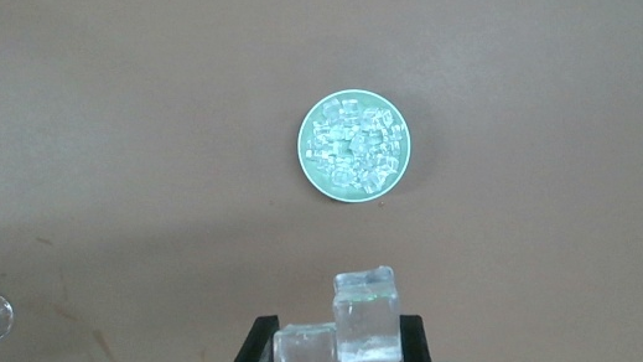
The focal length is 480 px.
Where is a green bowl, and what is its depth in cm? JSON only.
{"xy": [368, 101], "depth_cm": 58.6}
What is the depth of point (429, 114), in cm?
62.4
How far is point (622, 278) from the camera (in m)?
0.642
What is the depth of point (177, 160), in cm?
62.7
